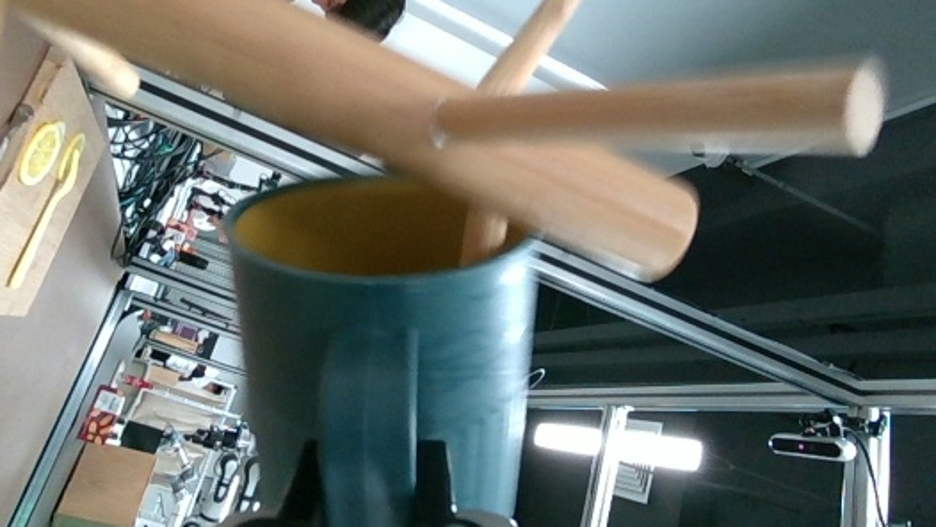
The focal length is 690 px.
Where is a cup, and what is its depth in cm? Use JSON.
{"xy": [378, 317], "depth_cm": 13.2}
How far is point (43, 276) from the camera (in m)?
0.838
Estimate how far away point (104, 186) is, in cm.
107.4
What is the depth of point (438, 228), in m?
0.189
